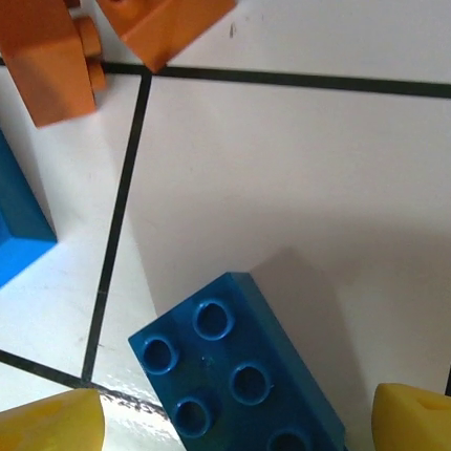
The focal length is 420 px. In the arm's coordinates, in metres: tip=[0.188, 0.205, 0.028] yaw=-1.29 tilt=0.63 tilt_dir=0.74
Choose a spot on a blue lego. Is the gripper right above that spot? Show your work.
Blue lego: pixel (260, 430)
Going straight down, the gripper lands at: (235, 409)
Error right in the image ≈ 0.006 m
Error up in the image ≈ -0.004 m
Image right, in the arm's axes = (cos(yaw), sin(yaw)) = (cos(-1.29), sin(-1.29)) = (0.277, -0.961)
Image up, in the arm's axes = (-sin(yaw), cos(yaw)) = (0.961, 0.277)
Move = error right * image right + error up * image up = 0.006 * (0.277, -0.961) + (-0.004) * (0.961, 0.277) = (-0.002, -0.007) m
New position = tip + move = (0.188, 0.205) + (-0.002, -0.007) = (0.186, 0.198) m
Length of the move = sqrt((-0.002)^2 + (-0.007)^2) = 0.007 m
Lined up (within 0.02 m)? 0.007 < 0.02, so yes
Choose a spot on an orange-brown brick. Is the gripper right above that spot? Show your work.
Orange-brown brick: pixel (50, 49)
Going straight down, the gripper lands at: (235, 409)
Error right in the image ≈ -0.042 m
Error up in the image ≈ 0.088 m
Image right, in the arm's axes = (cos(yaw), sin(yaw)) = (cos(-1.29), sin(-1.29)) = (0.277, -0.961)
Image up, in the arm's axes = (-sin(yaw), cos(yaw)) = (0.961, 0.277)
Move = error right * image right + error up * image up = -0.042 * (0.277, -0.961) + 0.088 * (0.961, 0.277) = (0.073, 0.065) m
New position = tip + move = (0.188, 0.205) + (0.073, 0.065) = (0.261, 0.270) m
Length of the move = sqrt(0.073^2 + 0.065^2) = 0.098 m
Lined up (within 0.02 m)? 0.098 >= 0.02, so no
